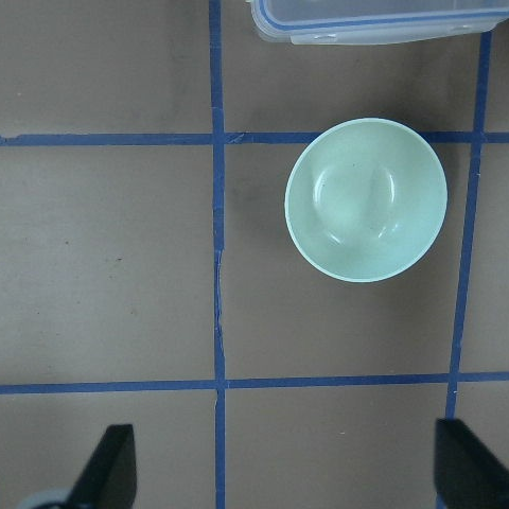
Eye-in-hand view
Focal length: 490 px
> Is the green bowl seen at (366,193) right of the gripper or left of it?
Right for the green bowl seen at (366,193).
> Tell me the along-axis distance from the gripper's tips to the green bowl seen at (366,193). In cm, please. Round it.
It's 31 centimetres.
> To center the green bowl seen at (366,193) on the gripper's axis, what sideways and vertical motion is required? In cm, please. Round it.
It's 10 centimetres to the right and 8 centimetres up.
